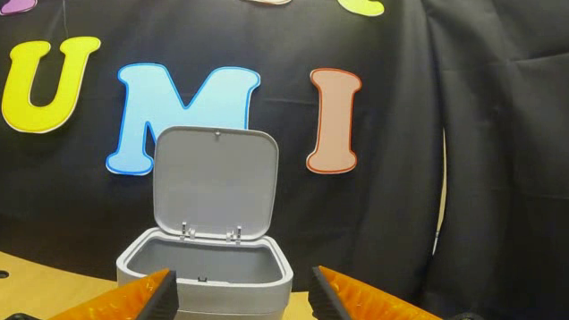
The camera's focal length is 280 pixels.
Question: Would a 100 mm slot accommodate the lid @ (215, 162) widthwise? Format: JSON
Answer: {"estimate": false}

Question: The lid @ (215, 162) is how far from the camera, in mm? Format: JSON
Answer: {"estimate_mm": 448}

